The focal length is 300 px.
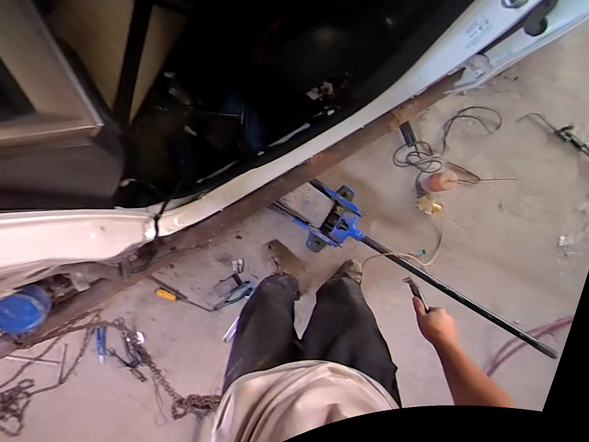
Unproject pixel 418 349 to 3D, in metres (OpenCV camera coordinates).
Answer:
(0.571, 0.591, 1.375)

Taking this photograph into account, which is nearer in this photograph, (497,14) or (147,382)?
(497,14)

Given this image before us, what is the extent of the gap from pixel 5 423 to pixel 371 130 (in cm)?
199.7

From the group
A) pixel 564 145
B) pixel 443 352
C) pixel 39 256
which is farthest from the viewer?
pixel 564 145

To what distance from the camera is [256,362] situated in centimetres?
65.8

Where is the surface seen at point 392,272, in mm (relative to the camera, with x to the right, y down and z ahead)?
(479, 252, 1467)

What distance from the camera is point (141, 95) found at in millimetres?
880

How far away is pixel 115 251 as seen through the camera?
637 mm

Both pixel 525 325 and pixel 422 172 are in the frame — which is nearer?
pixel 422 172

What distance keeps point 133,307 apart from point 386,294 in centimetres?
117.9

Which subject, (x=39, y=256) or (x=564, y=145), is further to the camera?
(x=564, y=145)

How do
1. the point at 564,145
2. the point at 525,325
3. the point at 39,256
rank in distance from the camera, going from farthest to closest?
1. the point at 525,325
2. the point at 564,145
3. the point at 39,256

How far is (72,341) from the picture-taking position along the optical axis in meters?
1.337

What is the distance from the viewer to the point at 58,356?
4.375ft

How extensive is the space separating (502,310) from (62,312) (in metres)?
1.745

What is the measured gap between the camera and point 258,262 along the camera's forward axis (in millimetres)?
1334

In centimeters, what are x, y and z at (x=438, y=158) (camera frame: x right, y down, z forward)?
(63.0, -27.5, 131.1)

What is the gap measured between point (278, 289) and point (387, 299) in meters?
0.624

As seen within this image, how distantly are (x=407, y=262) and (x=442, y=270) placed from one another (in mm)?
298

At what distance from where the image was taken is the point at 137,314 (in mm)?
1358

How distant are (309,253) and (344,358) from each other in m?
0.761

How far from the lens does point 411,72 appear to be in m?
0.839

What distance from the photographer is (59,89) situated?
1.149ft
